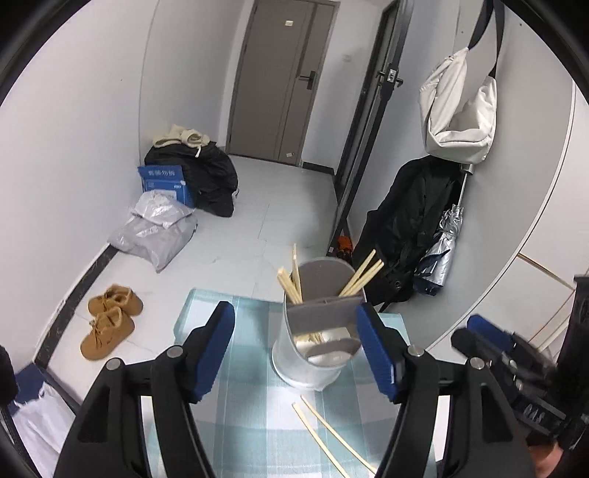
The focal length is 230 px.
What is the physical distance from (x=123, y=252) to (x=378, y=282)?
115.3cm

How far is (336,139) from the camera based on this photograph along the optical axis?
7.086 ft

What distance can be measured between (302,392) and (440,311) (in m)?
0.396

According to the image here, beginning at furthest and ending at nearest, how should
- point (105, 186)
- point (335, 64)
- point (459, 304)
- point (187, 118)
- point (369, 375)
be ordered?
point (335, 64) > point (187, 118) > point (105, 186) > point (459, 304) > point (369, 375)

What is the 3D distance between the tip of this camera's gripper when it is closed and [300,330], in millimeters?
156

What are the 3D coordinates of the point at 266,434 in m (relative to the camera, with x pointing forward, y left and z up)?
(0.235, 0.038, -0.252)

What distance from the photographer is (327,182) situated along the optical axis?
7.147 feet

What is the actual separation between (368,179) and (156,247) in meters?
1.099

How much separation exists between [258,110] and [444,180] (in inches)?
86.07

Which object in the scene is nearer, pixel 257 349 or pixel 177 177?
pixel 257 349

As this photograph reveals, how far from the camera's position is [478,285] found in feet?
1.179

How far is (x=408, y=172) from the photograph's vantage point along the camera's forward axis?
523 millimetres

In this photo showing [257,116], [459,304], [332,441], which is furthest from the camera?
[257,116]

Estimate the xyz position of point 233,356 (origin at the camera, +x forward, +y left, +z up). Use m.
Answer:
(0.323, 0.096, -0.166)

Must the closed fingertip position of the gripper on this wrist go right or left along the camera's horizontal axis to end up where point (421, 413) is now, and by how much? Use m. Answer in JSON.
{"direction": "right", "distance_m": 0.039}

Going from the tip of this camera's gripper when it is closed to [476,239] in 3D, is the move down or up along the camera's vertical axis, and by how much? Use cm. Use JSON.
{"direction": "up", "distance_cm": 6.0}

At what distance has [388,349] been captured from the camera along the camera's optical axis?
8.1 cm

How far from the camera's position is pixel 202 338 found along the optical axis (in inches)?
3.26

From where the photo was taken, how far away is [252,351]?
0.339 m

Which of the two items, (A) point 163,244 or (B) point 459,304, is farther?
(A) point 163,244

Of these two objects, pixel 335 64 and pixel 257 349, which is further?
pixel 335 64

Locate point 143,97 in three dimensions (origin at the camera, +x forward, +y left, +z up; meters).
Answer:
(0.769, 0.775, 0.792)

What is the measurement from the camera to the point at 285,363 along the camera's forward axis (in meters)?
0.281

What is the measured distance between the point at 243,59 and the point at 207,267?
6.970 feet

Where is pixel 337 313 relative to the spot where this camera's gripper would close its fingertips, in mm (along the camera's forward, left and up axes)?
(150, -56, -45)

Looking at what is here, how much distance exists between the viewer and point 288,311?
249 millimetres

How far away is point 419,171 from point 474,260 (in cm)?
24.7
